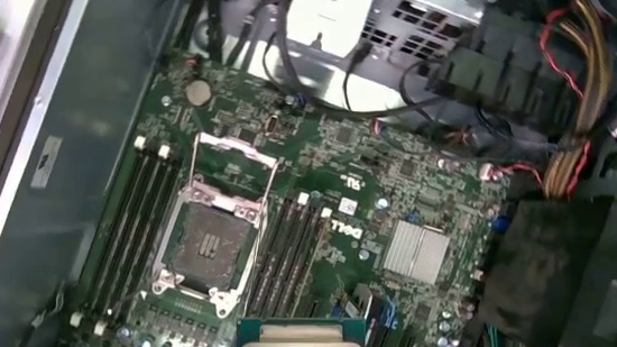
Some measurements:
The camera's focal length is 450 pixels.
### Suppose I mirror this picture across its vertical axis. Would the cpu socket then appear on the right or left?
right

### To spot the cpu socket near the beginning of an edge-to-edge sweep of the photo, should the sweep begin at the right or left edge?
left

